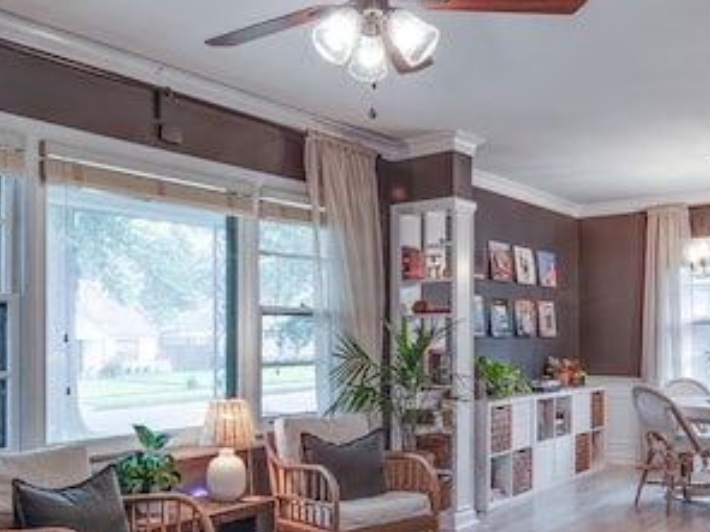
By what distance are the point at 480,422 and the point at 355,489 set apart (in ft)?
5.59

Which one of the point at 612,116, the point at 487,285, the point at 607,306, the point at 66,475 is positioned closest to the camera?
the point at 66,475

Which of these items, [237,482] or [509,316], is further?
[509,316]

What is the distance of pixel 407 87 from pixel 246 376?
1.83m

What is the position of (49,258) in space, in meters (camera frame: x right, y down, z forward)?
(-1.37, -0.02, 3.49)

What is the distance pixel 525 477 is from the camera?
5.65 meters

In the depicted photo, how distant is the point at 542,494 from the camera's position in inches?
226

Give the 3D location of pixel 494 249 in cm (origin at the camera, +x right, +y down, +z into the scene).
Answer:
(117, -13, 620)

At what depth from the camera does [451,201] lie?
16.3ft

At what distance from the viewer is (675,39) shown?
342cm

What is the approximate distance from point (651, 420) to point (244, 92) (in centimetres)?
363

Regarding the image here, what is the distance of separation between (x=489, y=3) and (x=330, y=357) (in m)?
2.69

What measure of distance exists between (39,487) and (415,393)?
7.82ft

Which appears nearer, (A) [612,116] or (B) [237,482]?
(B) [237,482]

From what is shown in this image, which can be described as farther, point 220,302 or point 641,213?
point 641,213

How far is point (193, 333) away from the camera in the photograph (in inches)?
161

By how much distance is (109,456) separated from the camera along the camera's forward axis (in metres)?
3.60

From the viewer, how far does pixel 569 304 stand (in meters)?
7.32

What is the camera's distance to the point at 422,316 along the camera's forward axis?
5.08 meters

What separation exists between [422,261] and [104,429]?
2.40m

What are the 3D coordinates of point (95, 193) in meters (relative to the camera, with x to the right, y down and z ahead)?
(-1.23, -0.33, 3.68)

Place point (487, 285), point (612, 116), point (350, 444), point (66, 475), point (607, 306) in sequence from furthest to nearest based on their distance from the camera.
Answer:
point (607, 306) → point (487, 285) → point (612, 116) → point (350, 444) → point (66, 475)

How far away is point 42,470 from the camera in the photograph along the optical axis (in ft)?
9.75
